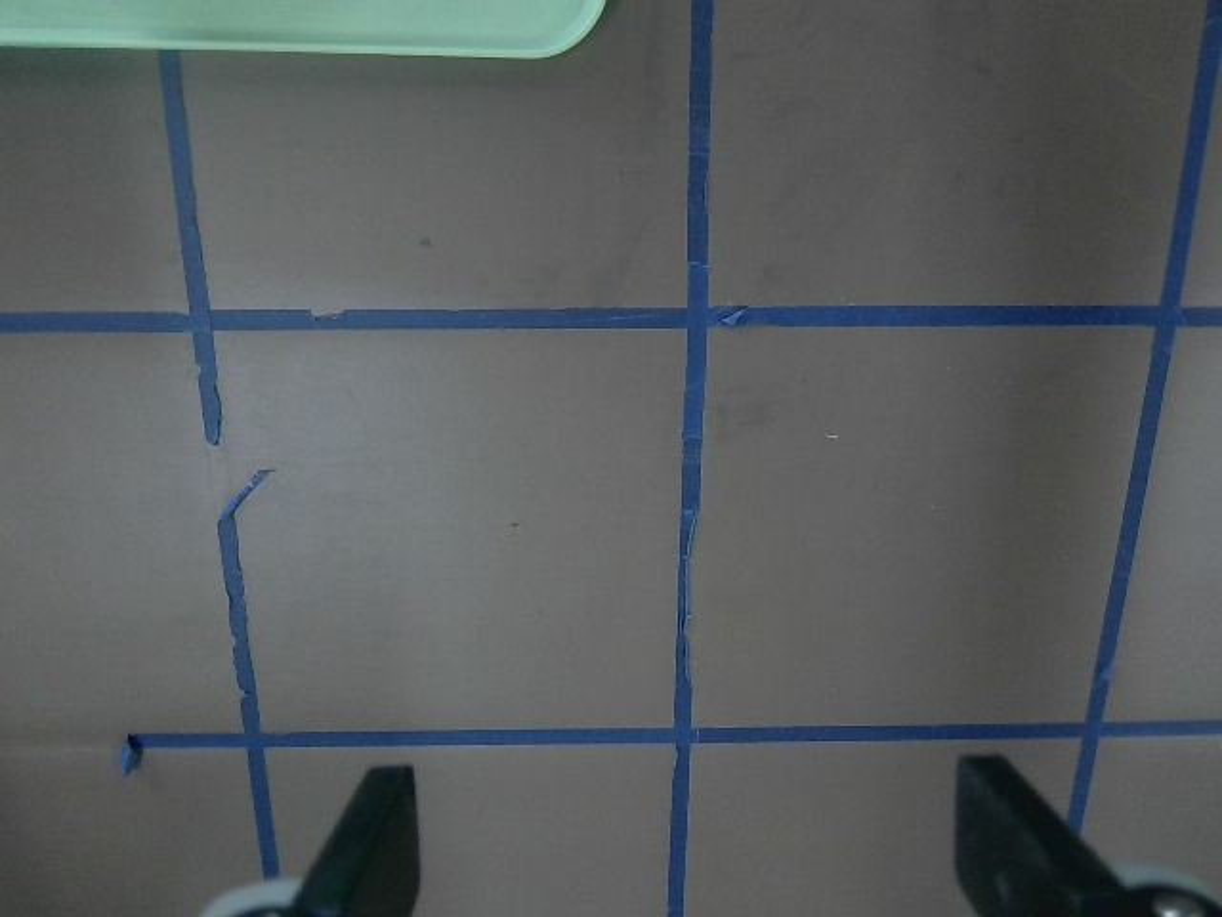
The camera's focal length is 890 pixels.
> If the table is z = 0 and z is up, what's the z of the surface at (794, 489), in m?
0.000
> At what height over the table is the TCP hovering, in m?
0.302
